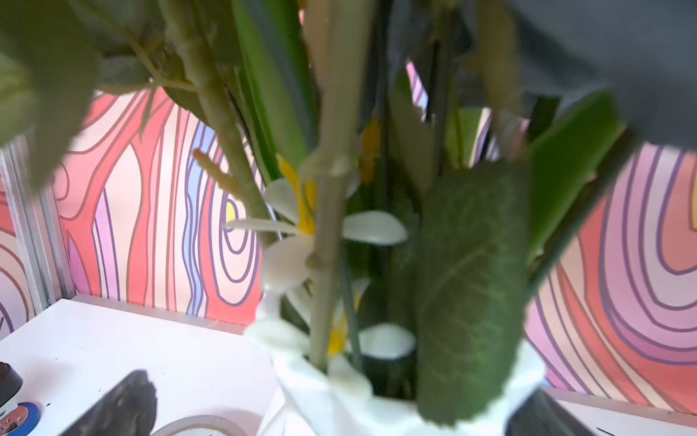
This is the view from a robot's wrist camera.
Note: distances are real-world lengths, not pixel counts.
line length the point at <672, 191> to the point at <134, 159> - 575 mm
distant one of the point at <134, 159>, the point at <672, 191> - The point at <134, 159>
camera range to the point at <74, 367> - 363 mm
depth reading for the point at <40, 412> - 313 mm
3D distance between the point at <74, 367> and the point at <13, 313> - 173 mm
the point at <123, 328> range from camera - 419 mm
